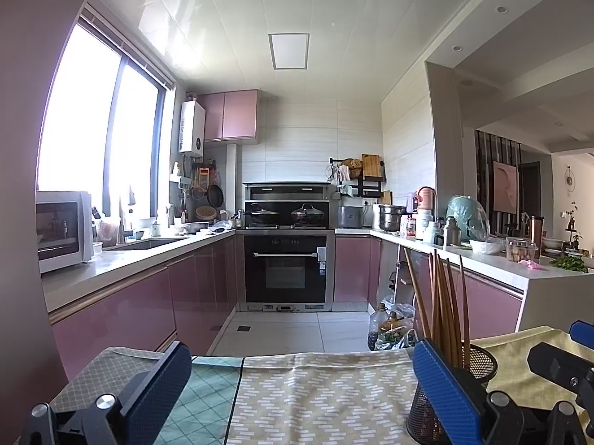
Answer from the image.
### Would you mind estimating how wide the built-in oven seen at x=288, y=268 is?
2.8 ft, roughly.

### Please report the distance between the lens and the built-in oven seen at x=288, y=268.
Depth: 8.4 ft.

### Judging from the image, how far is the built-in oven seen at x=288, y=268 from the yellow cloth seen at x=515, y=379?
Close to 7.6 ft.

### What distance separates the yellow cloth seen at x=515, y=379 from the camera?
Maybe 1.0 ft.

